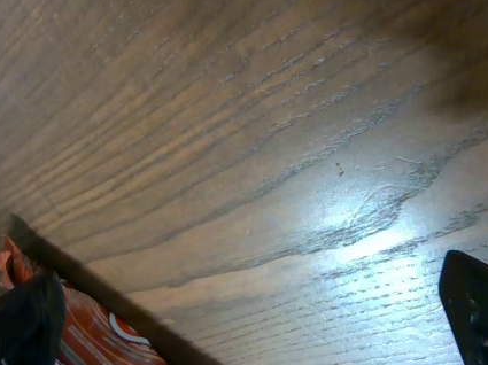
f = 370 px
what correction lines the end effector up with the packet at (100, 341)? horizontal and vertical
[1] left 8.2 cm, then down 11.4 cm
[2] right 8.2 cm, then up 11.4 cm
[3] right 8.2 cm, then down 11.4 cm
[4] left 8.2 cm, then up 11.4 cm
1
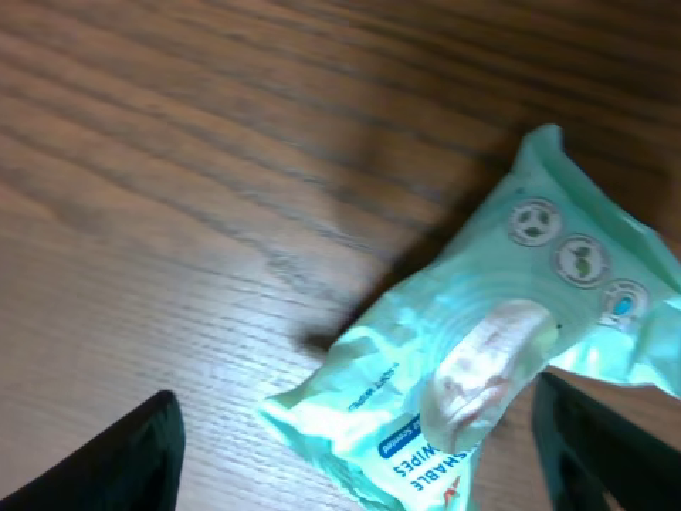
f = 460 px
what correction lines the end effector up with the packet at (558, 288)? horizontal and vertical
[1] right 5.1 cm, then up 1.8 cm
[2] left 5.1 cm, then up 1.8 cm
1
